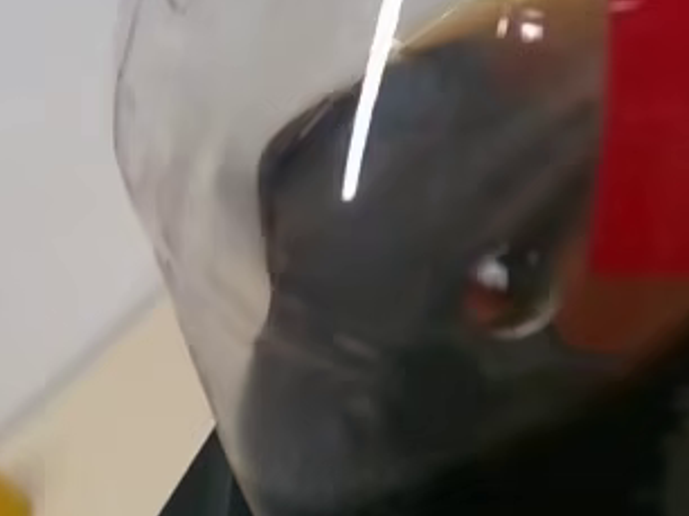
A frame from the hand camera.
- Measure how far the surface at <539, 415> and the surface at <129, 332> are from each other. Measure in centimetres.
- 52.9 cm
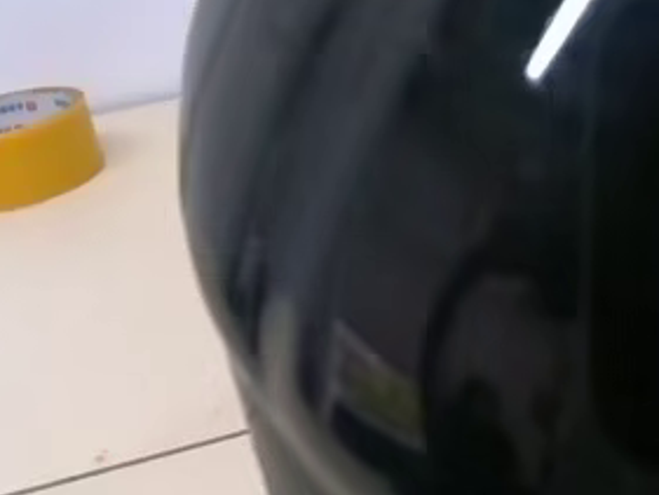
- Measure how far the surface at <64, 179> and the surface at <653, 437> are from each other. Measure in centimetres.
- 44.6 cm
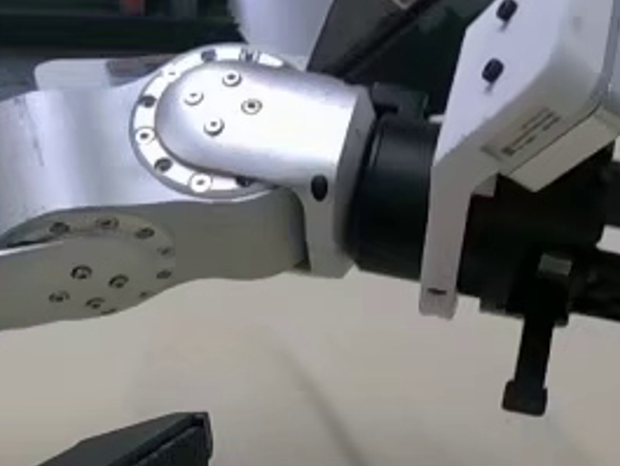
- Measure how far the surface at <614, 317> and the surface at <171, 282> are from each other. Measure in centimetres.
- 12.5 cm
